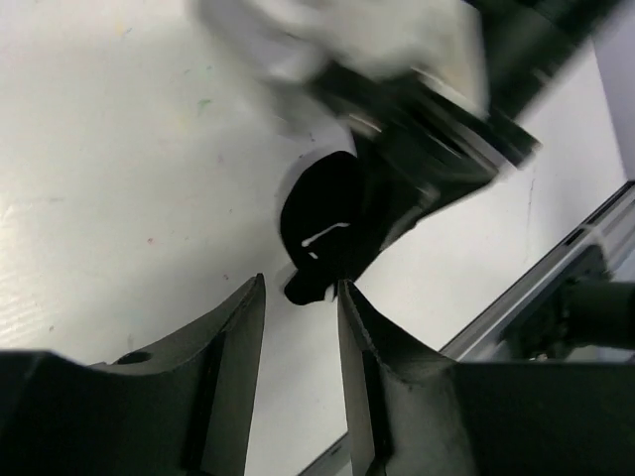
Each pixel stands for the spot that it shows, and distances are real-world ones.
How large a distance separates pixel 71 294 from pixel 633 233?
63.6cm

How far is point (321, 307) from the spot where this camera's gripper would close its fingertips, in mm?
96

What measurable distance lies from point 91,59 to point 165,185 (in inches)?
2.61

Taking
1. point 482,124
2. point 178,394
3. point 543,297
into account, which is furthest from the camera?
point 543,297

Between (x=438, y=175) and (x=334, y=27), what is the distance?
0.226ft

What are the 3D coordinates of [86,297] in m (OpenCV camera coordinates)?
(-0.103, 0.026, 0.174)

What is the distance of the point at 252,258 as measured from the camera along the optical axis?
0.219 meters

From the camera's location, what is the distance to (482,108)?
0.125m

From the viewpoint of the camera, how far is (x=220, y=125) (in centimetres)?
21.3

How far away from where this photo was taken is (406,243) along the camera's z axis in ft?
0.933

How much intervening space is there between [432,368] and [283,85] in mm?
66

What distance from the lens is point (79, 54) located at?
0.178 meters

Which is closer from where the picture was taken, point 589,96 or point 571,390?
point 571,390

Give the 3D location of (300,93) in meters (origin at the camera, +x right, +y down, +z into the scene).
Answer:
(-0.004, -0.033, 0.087)

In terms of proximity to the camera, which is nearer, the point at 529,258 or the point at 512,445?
the point at 512,445

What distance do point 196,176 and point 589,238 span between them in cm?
44.5

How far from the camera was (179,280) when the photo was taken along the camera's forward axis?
19.6 centimetres

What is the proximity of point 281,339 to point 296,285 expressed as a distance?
33 millimetres

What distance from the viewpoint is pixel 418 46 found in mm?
89

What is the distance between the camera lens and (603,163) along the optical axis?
483mm

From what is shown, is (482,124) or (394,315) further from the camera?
(394,315)

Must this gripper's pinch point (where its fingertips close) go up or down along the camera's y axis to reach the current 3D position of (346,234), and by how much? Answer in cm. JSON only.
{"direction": "up", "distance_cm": 2.1}

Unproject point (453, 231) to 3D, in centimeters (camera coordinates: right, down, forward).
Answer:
(11.2, -0.7, 31.6)

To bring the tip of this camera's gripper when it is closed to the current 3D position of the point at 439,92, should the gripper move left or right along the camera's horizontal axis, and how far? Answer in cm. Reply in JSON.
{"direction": "right", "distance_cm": 4.3}

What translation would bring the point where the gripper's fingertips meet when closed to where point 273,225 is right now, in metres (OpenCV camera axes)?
(-0.019, -0.026, 0.078)

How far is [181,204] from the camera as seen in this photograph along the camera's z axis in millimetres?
199

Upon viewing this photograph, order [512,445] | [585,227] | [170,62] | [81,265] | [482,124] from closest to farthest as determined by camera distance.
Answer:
[512,445], [482,124], [81,265], [170,62], [585,227]
